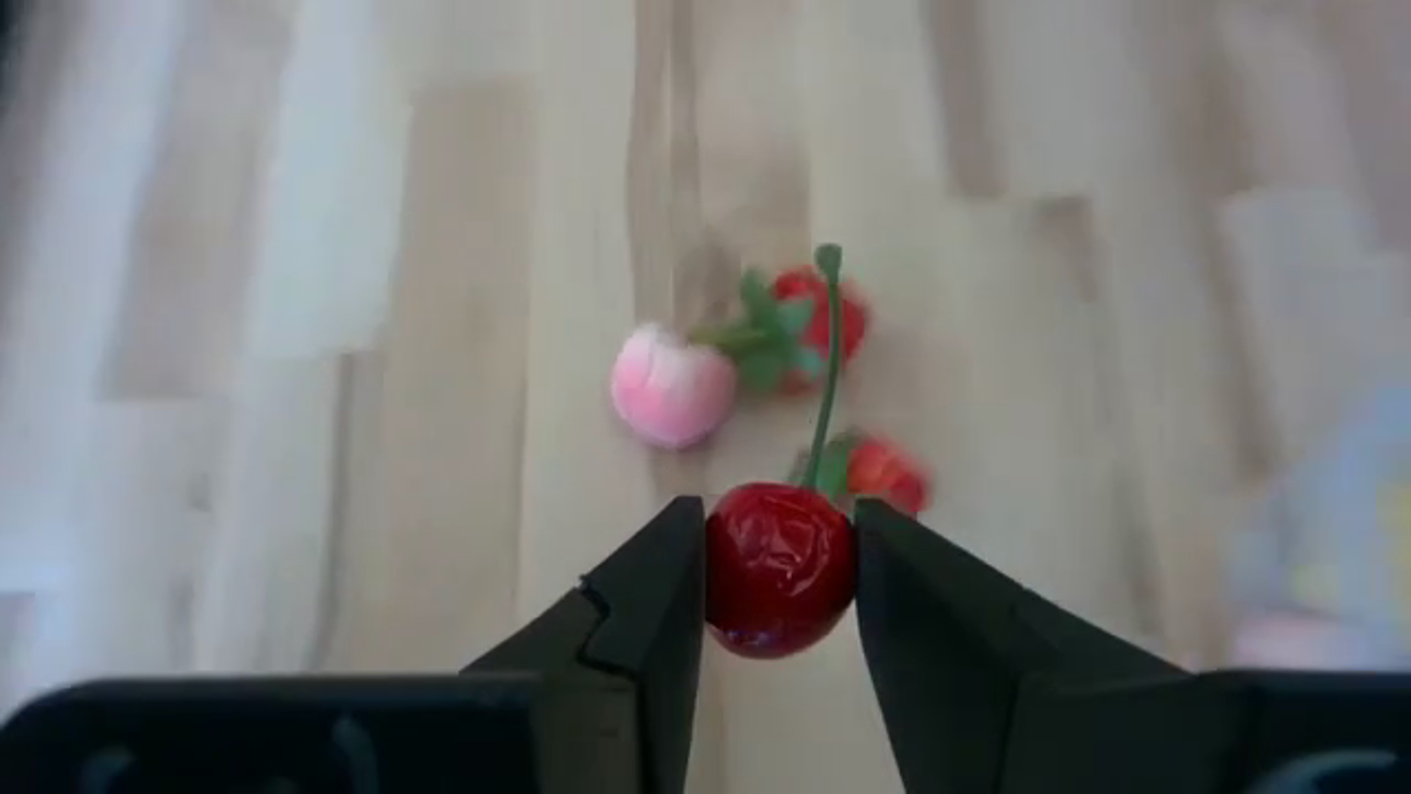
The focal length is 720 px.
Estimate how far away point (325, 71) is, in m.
0.241
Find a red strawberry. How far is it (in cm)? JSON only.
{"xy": [796, 285], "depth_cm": 19.2}
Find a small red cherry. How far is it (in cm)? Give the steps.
Location: (781, 552)
Edge pixels: (780, 484), (780, 656)
Apparent span = 656 - 484 = 172 px
Physical span ≈ 2.4 cm
Distance = focal length · physical span / apparent span = 720 · 2.4 / 172 = 10.0 cm
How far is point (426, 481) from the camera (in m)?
0.204
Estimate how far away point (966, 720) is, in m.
0.067
